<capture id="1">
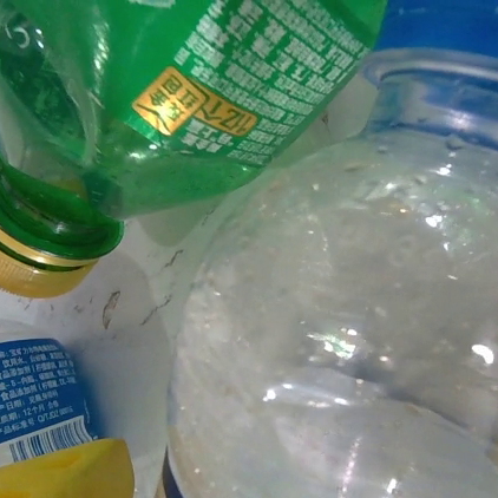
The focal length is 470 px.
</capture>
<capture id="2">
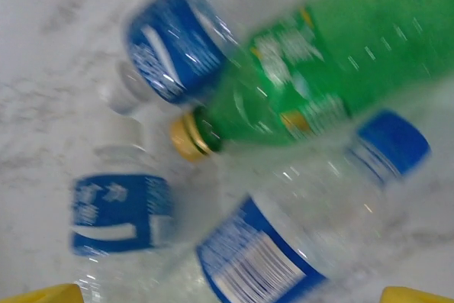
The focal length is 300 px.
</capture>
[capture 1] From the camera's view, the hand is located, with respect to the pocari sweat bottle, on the left.
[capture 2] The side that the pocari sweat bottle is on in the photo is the left.
